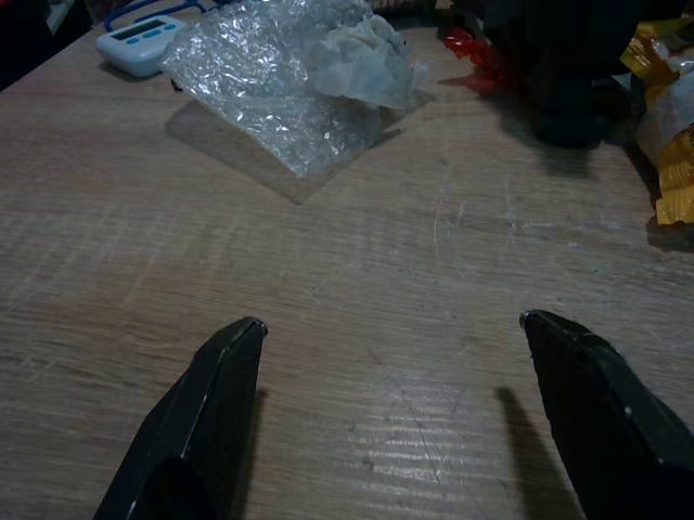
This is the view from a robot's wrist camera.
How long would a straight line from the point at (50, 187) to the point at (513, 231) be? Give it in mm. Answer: 216 millimetres
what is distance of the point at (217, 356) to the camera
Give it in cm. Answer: 8.2 centimetres
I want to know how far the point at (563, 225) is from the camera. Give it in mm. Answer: 177 millimetres
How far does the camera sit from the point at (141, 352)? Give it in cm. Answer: 14.4 centimetres
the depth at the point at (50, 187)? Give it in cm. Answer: 21.5 centimetres
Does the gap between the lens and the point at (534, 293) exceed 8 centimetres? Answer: Yes
